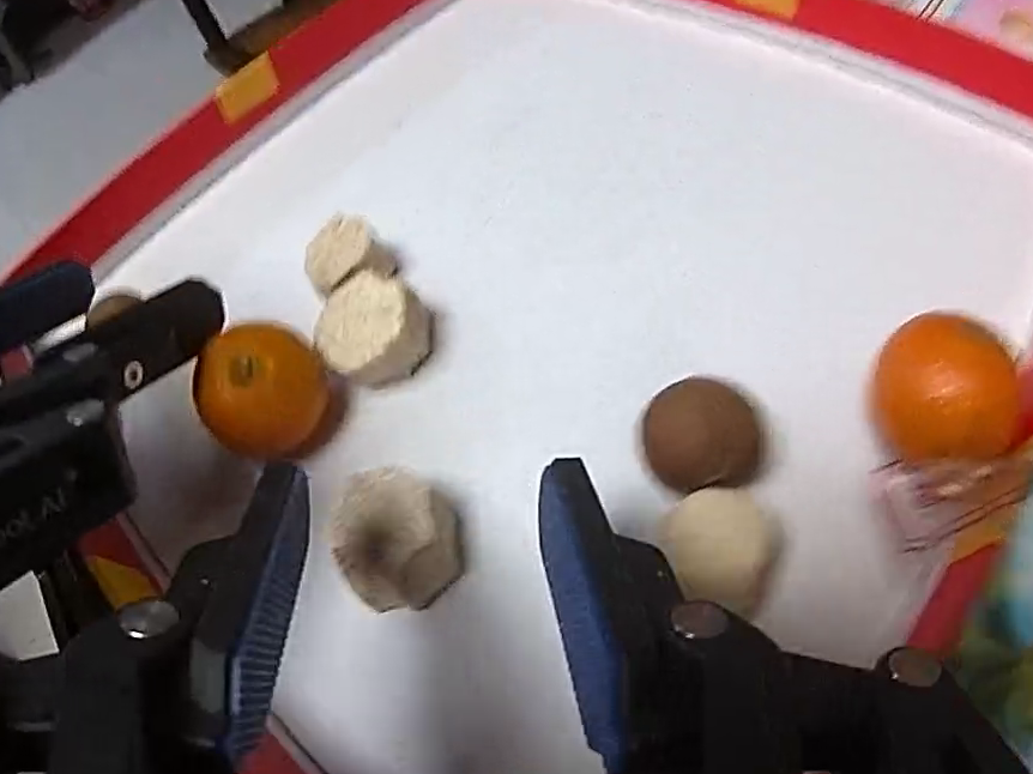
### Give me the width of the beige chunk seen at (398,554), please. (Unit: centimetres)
approximately 2.6 cm

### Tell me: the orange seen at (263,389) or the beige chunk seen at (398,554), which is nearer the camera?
the beige chunk

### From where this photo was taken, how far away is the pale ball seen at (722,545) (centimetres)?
approximately 12.0 cm

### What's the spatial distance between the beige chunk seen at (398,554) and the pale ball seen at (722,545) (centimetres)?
approximately 6.1 cm

